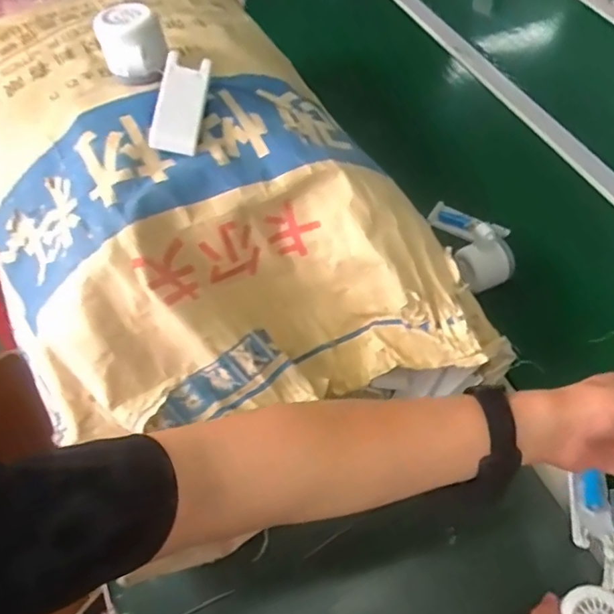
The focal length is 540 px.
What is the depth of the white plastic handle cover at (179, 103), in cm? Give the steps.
Opposite edges: (204, 58), (181, 155)
Real span ~ 8.8 cm
Span in pixels = sqrt((204 - 181)**2 + (155 - 58)**2) = 100 px
Depth = focal length * real span / span in pixels = 540 * 8.8 / 100 = 47.5 cm
